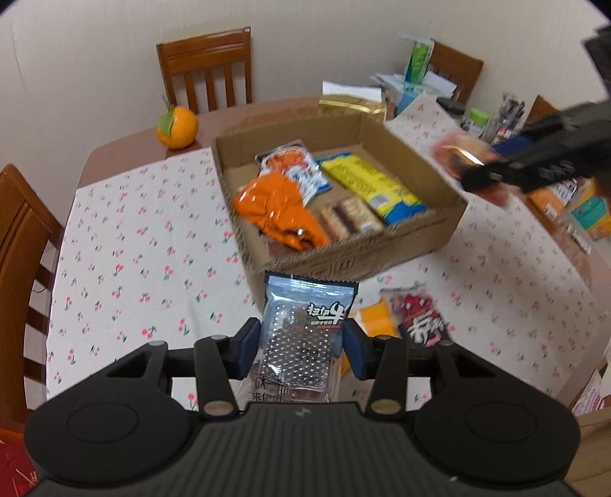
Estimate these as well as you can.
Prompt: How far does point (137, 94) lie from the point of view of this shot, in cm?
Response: around 91.1cm

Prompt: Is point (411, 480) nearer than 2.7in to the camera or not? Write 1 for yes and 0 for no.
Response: 1

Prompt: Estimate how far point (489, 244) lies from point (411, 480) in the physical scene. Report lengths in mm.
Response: around 404mm

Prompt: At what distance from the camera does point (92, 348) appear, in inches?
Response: around 9.3in

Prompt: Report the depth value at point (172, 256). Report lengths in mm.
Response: around 315mm

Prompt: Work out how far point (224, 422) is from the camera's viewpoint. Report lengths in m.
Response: around 0.054m

